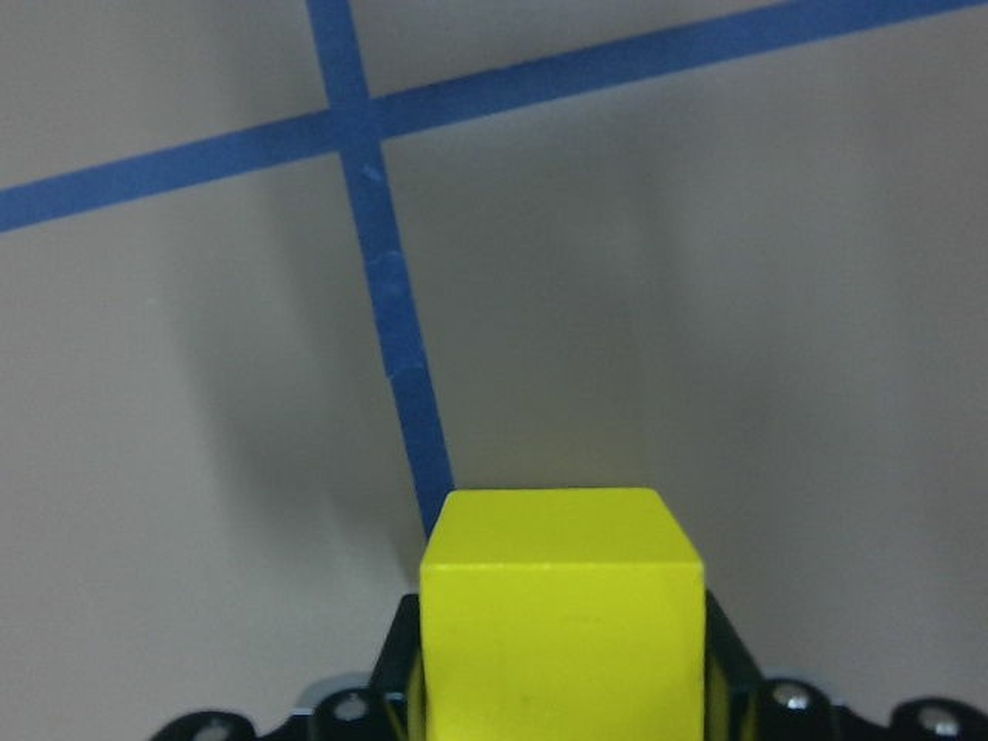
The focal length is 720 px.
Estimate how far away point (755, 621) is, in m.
0.174
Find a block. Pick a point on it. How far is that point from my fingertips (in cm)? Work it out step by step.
Where the fingertips would meet: pixel (553, 630), depth ≈ 16.0 cm
Block: pixel (564, 593), depth ≈ 13.1 cm
Forward = object depth - fingertip depth = 13.1 - 16.0 = -2.9 cm
Right of the fingertips ≈ 0.0 cm
Down from the fingertips ≈ -1.7 cm
Straight-line distance = √(forward² + right² + down²) = √((-2.9)² + 0.0² + (-1.7)²) = 3.4 cm
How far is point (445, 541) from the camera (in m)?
0.144
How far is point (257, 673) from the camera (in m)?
0.183
